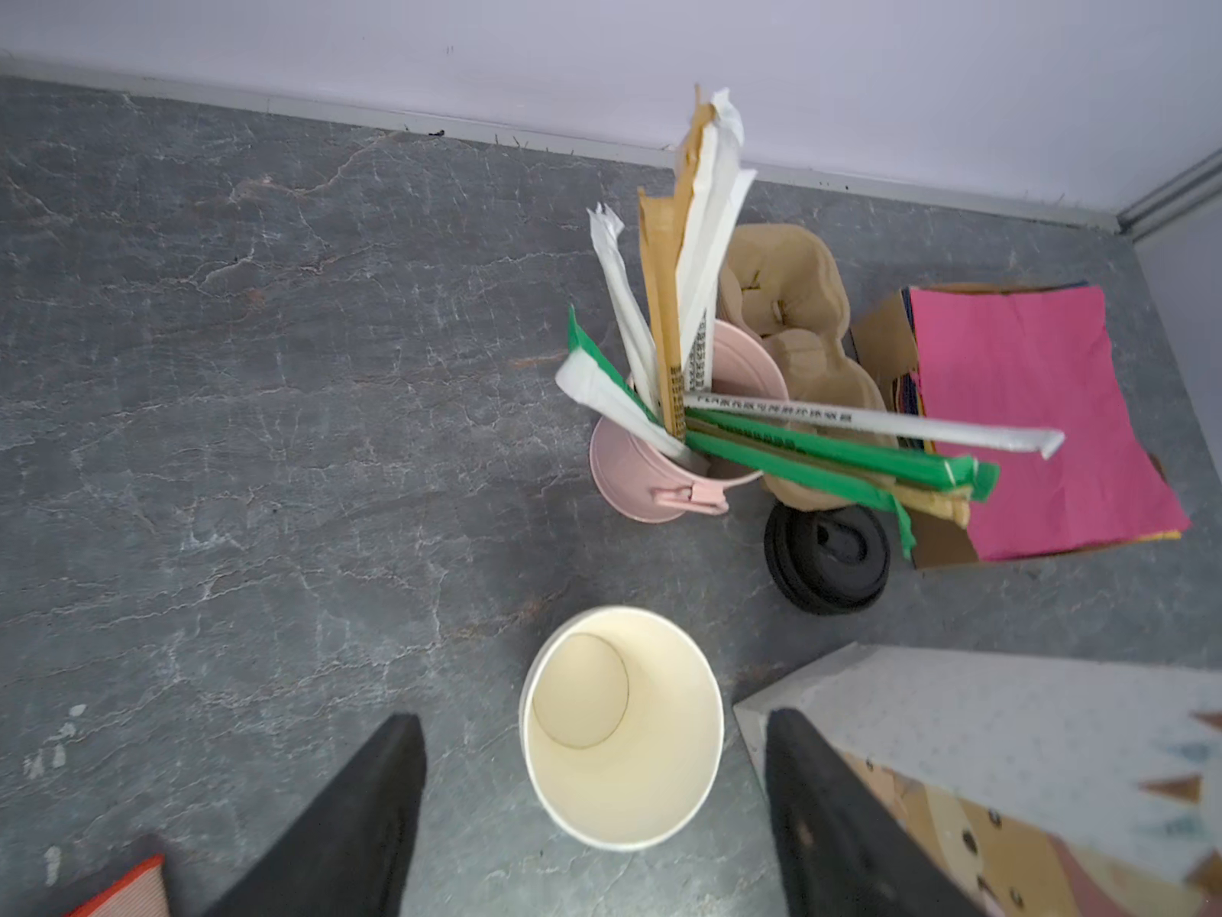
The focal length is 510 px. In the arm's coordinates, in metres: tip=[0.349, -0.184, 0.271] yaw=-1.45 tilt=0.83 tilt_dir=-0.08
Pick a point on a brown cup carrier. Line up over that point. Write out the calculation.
Brown cup carrier: pixel (782, 294)
Spot straight below the gripper: (496, 675)
Error right in the picture ≈ 0.221 m
Error up in the picture ≈ 0.275 m
Picture right, in the arm's axes = (cos(yaw), sin(yaw)) = (cos(-1.45), sin(-1.45)) = (0.121, -0.993)
Picture up, in the arm's axes = (-sin(yaw), cos(yaw)) = (0.993, 0.121)
Move = error right × picture right + error up × picture up = 0.221 × (0.121, -0.993) + 0.275 × (0.993, 0.121) = (0.300, -0.186) m
Goal = tip + move = (0.349, -0.184) + (0.300, -0.186) = (0.649, -0.370) m
Distance to move = √(0.300² + (-0.186)²) = 0.353 m
Lined up to begin with (within 0.02 m)? 0.353 ≥ 0.02, so no
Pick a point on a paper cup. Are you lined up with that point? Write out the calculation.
Paper cup: pixel (619, 698)
Spot straight below the gripper: (496, 675)
Error right in the picture ≈ 0.075 m
Error up in the picture ≈ -0.013 m
Picture right, in the arm's axes = (cos(yaw), sin(yaw)) = (cos(-1.45), sin(-1.45)) = (0.121, -0.993)
Picture up, in the arm's axes = (-sin(yaw), cos(yaw)) = (0.993, 0.121)
Move = error right × picture right + error up × picture up = 0.075 × (0.121, -0.993) + (-0.013) × (0.993, 0.121) = (-0.004, -0.076) m
Goal = tip + move = (0.349, -0.184) + (-0.004, -0.076) = (0.345, -0.260) m
Distance to move = √((-0.004)² + (-0.076)²) = 0.076 m
Lined up (within 0.02 m)? 0.076 ≥ 0.02, so no
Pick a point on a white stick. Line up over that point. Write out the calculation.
White stick: pixel (828, 415)
Spot straight below the gripper: (496, 675)
Error right in the picture ≈ 0.159 m
Error up in the picture ≈ 0.124 m
Picture right, in the arm's axes = (cos(yaw), sin(yaw)) = (cos(-1.45), sin(-1.45)) = (0.121, -0.993)
Picture up, in the arm's axes = (-sin(yaw), cos(yaw)) = (0.993, 0.121)
Move = error right × picture right + error up × picture up = 0.159 × (0.121, -0.993) + 0.124 × (0.993, 0.121) = (0.142, -0.143) m
Goal = tip + move = (0.349, -0.184) + (0.142, -0.143) = (0.491, -0.327) m
Distance to move = √(0.142² + (-0.143)²) = 0.202 m
Lined up to begin with (within 0.02 m)? 0.202 ≥ 0.02, so no
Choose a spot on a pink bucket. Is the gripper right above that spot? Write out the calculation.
Pink bucket: pixel (649, 488)
Spot straight below the gripper: (496, 675)
Error right in the picture ≈ 0.082 m
Error up in the picture ≈ 0.100 m
Picture right, in the arm's axes = (cos(yaw), sin(yaw)) = (cos(-1.45), sin(-1.45)) = (0.121, -0.993)
Picture up, in the arm's axes = (-sin(yaw), cos(yaw)) = (0.993, 0.121)
Move = error right × picture right + error up × picture up = 0.082 × (0.121, -0.993) + 0.100 × (0.993, 0.121) = (0.109, -0.069) m
Goal = tip + move = (0.349, -0.184) + (0.109, -0.069) = (0.458, -0.253) m
Distance to move = √(0.109² + (-0.069)²) = 0.129 m
Lined up (within 0.02 m)? 0.129 ≥ 0.02, so no
